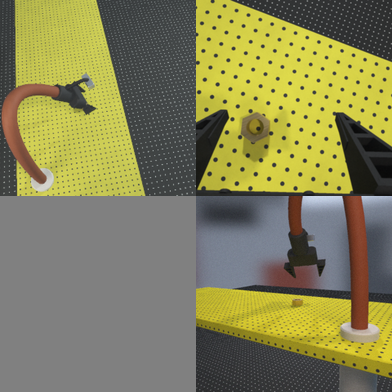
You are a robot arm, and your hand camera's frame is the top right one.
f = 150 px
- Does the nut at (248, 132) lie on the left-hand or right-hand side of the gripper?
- That's left.
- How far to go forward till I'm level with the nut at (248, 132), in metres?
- 0.055m or so.
